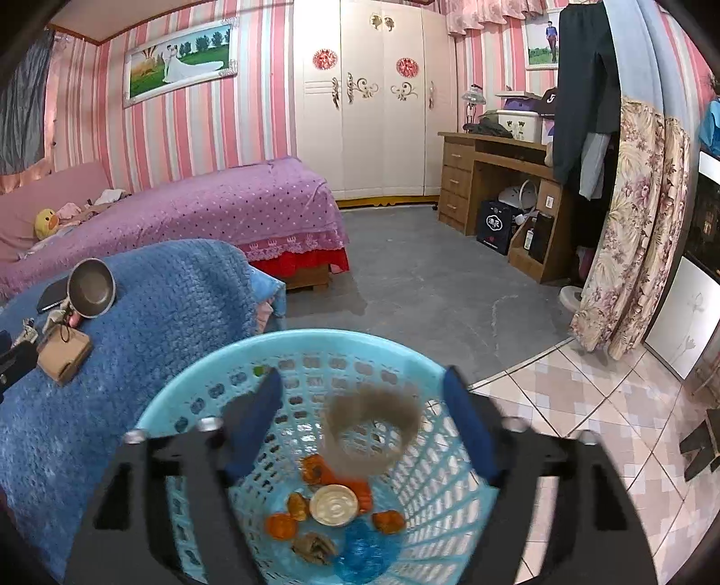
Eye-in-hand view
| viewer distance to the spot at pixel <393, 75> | 1.88 metres. |
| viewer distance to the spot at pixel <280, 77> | 2.08 metres. |
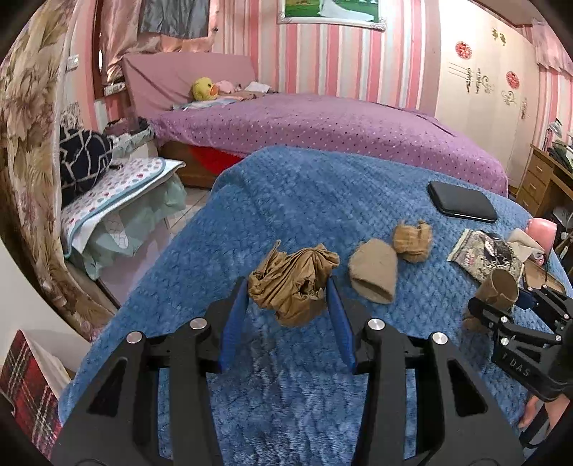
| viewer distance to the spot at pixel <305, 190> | 0.32 metres. |
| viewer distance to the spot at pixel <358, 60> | 2.02 metres. |
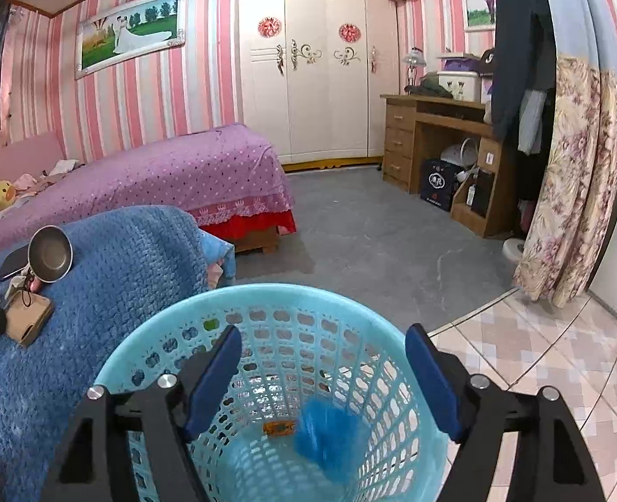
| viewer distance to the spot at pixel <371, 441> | 0.22 metres. |
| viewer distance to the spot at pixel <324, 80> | 2.11 metres. |
